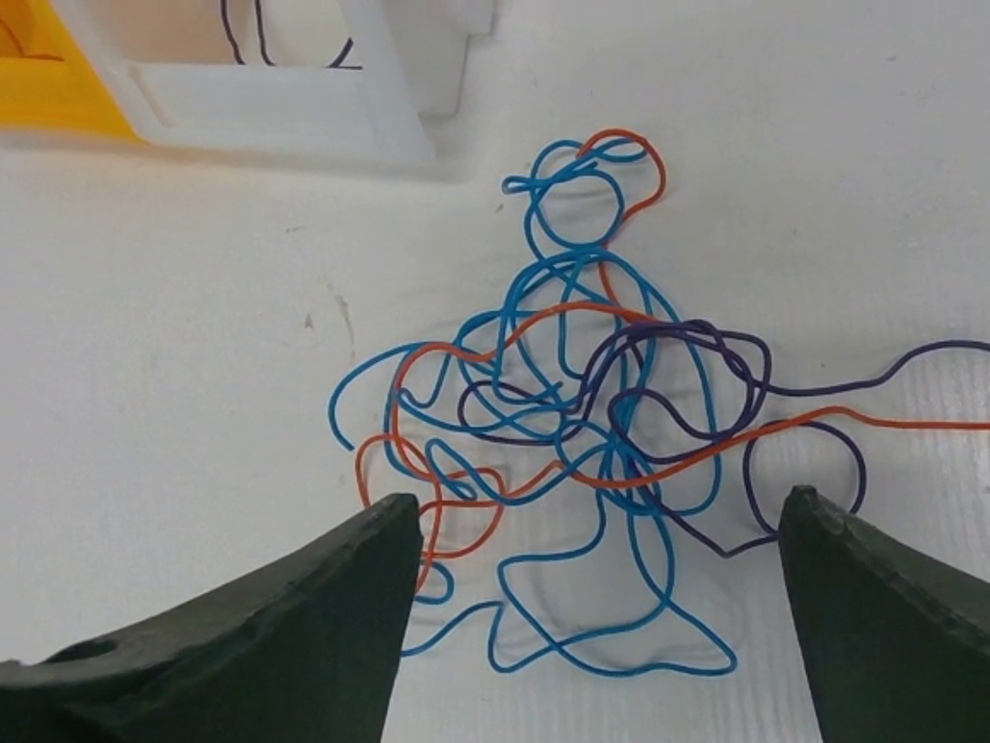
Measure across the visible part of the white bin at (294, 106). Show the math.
True size ≈ 12.1 cm
Edges: (103, 81), (460, 81)
Apparent size = 460 − 103 = 357 px
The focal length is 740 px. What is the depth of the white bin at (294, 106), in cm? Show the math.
Depth = focal length × true size / apparent size = 740 × 12.1 / 357 = 25.1 cm
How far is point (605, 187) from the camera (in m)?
0.241
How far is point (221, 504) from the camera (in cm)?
28.7
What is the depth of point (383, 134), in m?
0.228
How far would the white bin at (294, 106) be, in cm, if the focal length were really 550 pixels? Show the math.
Depth = focal length × true size / apparent size = 550 × 12.1 / 357 = 18.6 cm
